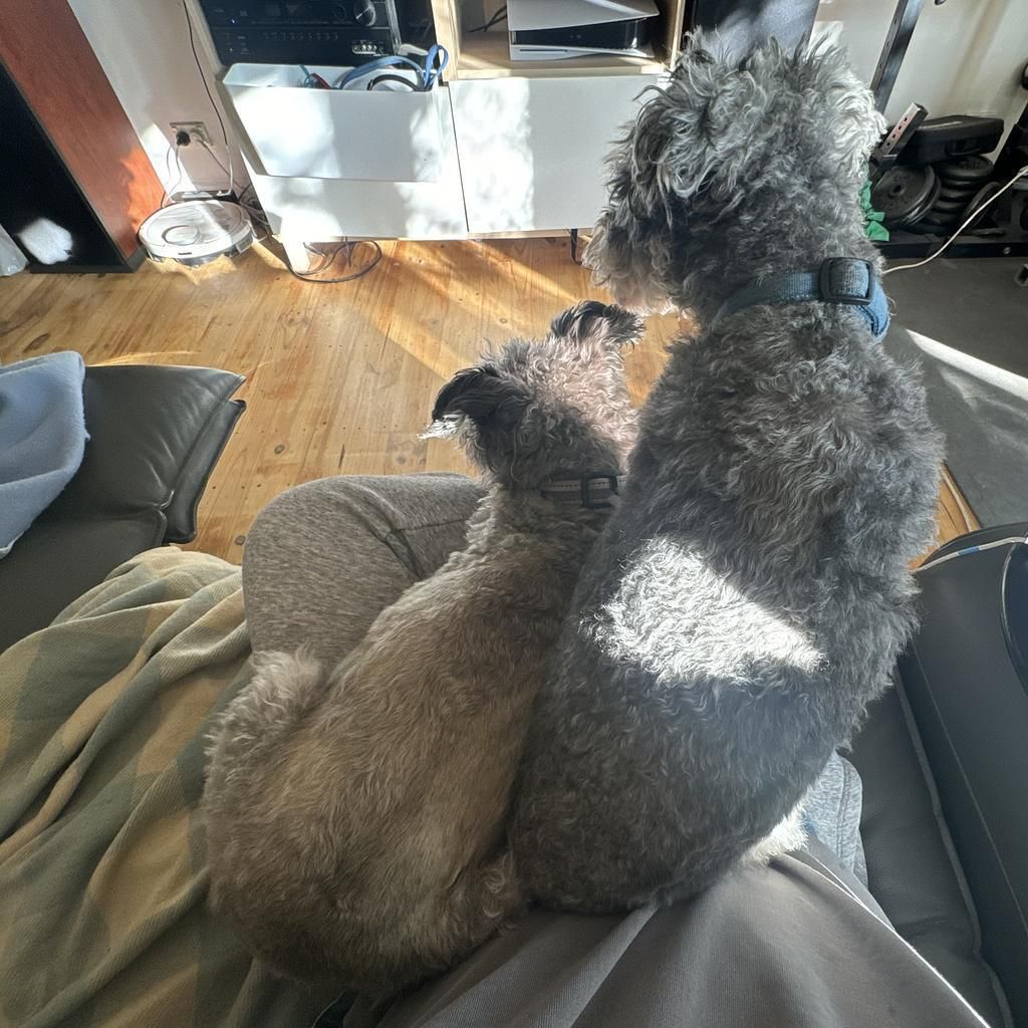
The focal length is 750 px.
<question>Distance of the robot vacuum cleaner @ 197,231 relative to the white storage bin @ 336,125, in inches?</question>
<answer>25.5</answer>
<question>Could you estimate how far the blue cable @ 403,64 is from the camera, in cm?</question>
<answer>182.9</answer>
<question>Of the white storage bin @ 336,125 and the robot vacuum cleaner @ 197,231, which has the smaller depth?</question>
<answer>white storage bin</answer>
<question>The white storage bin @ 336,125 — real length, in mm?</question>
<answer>519</answer>
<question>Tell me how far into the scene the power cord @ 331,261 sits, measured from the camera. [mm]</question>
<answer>2210</answer>
